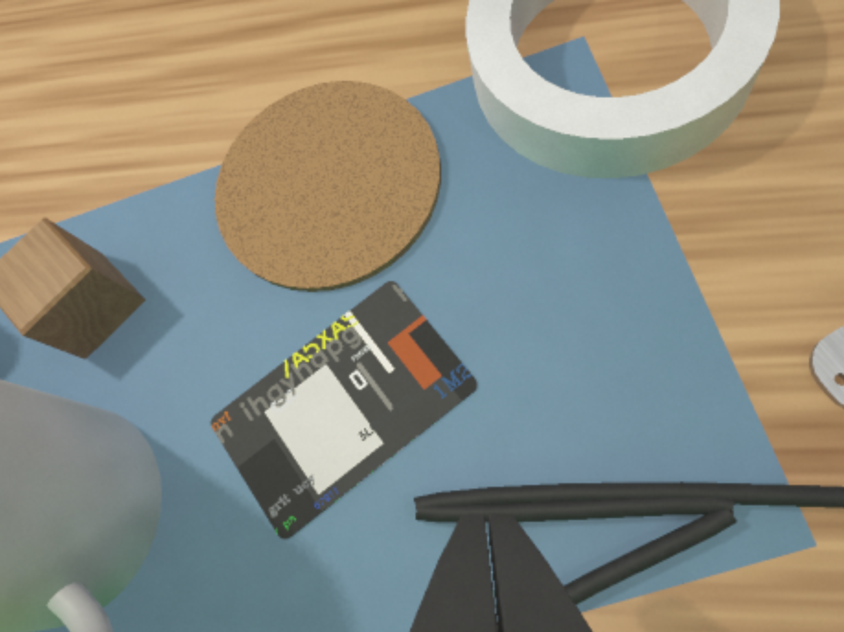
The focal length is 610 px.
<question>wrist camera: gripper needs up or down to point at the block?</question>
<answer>up</answer>
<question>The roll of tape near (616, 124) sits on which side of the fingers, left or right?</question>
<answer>right</answer>
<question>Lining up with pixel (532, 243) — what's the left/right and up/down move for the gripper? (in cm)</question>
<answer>2 right; 5 up</answer>
